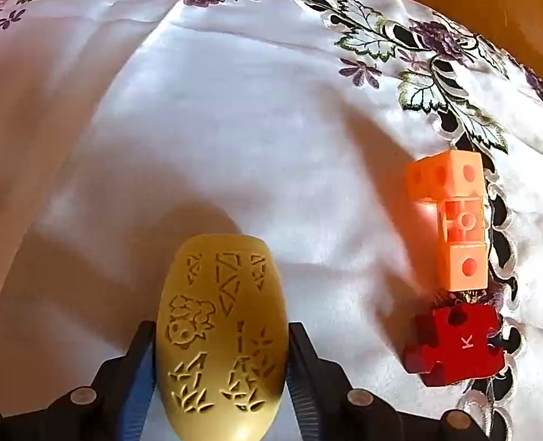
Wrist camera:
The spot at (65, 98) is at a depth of 6.0 inches.
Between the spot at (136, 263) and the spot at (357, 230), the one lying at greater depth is the spot at (357, 230).
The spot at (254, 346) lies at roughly 3.8 inches from the camera.
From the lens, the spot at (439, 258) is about 5.6 inches away.
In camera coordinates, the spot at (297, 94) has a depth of 7.2 inches.
